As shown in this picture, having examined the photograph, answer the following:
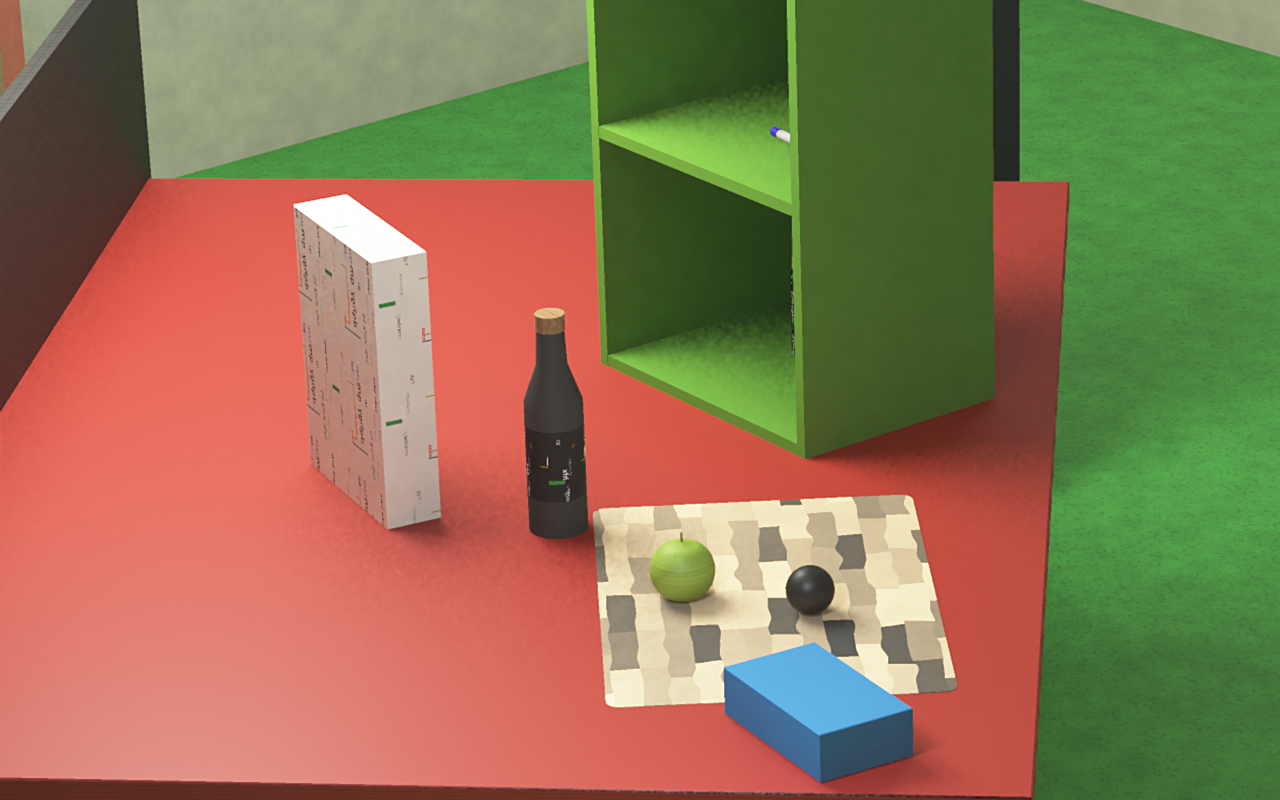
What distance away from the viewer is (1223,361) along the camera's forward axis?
6.816 metres

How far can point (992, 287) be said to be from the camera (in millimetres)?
4732

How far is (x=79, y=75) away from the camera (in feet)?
17.009

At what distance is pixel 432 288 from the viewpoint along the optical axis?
5.152 meters

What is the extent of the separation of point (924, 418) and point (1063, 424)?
1905 mm

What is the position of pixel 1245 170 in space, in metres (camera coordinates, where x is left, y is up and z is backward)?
(-1.036, 0.393, -7.631)

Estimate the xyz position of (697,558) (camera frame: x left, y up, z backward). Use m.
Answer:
(-0.055, -0.152, -4.291)

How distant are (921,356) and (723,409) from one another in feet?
0.720

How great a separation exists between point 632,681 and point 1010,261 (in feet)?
3.873

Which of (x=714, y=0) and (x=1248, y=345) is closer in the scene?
(x=714, y=0)

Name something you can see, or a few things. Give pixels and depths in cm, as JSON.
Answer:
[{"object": "bottle", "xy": [554, 436], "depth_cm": 442.9}]

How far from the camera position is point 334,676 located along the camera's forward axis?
165.01 inches

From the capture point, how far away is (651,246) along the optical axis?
489.3 cm

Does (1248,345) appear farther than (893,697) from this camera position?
Yes

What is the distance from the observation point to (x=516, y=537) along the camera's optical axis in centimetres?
447.9

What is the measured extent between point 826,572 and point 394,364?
0.501 m

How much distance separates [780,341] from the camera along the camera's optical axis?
492.1 cm
